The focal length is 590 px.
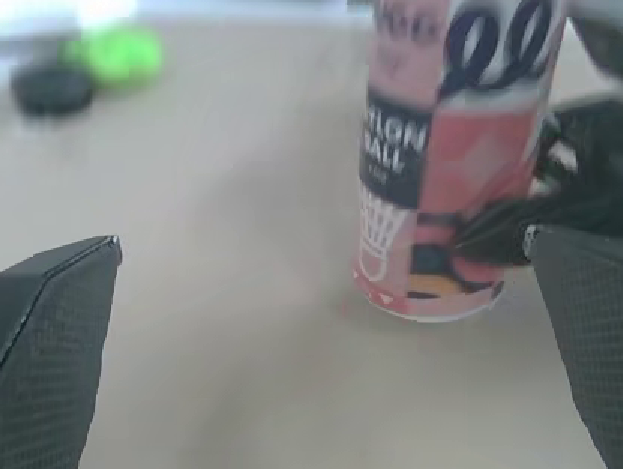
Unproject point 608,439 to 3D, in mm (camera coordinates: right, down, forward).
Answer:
(39, 27, 80)

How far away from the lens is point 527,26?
0.683 ft

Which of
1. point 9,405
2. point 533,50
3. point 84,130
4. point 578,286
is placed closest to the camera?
point 9,405

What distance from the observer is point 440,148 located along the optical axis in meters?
0.231

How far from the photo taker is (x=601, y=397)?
8.2 centimetres

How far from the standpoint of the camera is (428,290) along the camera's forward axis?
26.4 cm

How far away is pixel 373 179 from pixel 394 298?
5.6 cm

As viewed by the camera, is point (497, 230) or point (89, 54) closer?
point (497, 230)

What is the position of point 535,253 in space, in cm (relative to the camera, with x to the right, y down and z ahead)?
(3.7, 0.3, 10.0)

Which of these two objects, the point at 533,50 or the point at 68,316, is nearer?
the point at 68,316

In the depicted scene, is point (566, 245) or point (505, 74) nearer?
point (566, 245)

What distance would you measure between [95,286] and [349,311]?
20.1 centimetres

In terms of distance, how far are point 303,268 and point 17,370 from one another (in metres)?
0.245

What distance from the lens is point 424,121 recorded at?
0.747 ft

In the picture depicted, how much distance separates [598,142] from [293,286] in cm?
15.0

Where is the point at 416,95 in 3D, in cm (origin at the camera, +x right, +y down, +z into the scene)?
(3.9, -5.2, 22.4)

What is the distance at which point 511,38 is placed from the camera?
0.209 m

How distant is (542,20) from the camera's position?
20.9 centimetres

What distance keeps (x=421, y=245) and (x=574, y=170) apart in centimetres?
8.0

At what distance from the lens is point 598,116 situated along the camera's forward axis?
260 mm

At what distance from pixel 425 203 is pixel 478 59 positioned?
0.060 metres

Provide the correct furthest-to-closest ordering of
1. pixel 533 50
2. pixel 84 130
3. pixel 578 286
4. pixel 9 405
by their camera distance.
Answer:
pixel 84 130 > pixel 533 50 > pixel 578 286 > pixel 9 405

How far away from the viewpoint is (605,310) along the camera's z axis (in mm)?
81
